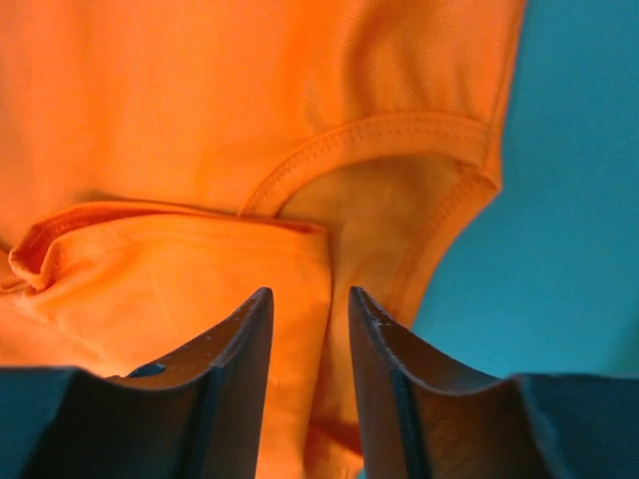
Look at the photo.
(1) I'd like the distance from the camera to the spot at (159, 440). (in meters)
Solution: 0.048 meters
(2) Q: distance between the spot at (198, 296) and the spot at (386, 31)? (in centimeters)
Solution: 14.3 centimeters
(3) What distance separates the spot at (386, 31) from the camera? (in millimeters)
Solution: 131 millimeters
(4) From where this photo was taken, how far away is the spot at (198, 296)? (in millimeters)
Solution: 193 millimeters
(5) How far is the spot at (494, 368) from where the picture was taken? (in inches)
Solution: 6.8 inches
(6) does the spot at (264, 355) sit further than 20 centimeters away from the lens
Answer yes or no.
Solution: no
